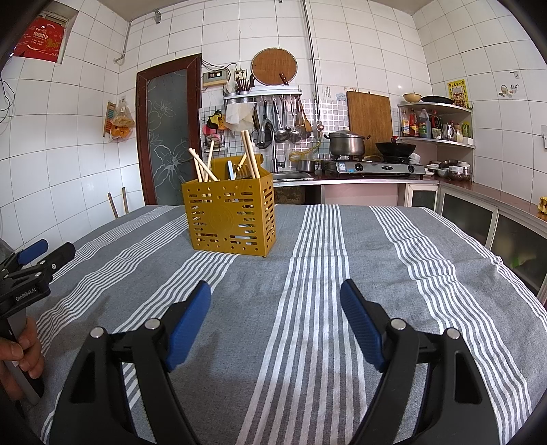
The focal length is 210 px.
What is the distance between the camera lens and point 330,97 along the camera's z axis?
4.817 ft

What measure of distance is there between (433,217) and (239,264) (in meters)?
0.501

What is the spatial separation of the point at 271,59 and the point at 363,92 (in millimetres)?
834

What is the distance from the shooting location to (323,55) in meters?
1.337

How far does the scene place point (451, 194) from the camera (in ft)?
3.373

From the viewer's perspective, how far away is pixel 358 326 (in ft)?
0.258

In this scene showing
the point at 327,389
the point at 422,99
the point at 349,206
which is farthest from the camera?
the point at 422,99

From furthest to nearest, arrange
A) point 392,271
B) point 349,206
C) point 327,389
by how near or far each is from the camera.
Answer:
point 349,206, point 392,271, point 327,389

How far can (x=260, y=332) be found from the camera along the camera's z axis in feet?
0.635

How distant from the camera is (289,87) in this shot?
4.626 ft

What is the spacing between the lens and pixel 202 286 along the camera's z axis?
100 mm

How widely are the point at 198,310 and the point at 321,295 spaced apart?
18.3 cm

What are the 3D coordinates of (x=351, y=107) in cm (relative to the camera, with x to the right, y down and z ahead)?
(64.9, -97.9, 148.6)

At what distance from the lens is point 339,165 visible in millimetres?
1169

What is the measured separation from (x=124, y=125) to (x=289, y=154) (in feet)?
4.903

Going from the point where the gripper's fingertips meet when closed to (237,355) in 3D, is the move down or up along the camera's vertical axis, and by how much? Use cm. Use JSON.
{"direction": "down", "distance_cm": 8.4}

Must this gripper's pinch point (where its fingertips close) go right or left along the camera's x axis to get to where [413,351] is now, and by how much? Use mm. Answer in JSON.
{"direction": "right", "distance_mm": 44}

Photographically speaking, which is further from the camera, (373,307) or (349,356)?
(349,356)

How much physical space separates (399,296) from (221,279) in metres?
0.241

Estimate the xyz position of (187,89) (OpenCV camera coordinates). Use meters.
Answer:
(-0.725, -1.135, 1.394)

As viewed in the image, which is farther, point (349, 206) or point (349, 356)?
point (349, 206)

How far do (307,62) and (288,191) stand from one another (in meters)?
1.187

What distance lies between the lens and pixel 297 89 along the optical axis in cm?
140.6

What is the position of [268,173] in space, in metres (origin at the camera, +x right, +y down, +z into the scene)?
(-0.011, -0.095, 0.382)

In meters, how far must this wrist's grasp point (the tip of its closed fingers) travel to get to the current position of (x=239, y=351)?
0.098

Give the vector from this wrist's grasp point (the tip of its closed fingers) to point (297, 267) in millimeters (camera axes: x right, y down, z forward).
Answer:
(34, 27, 177)

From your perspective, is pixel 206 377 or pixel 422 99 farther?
pixel 422 99
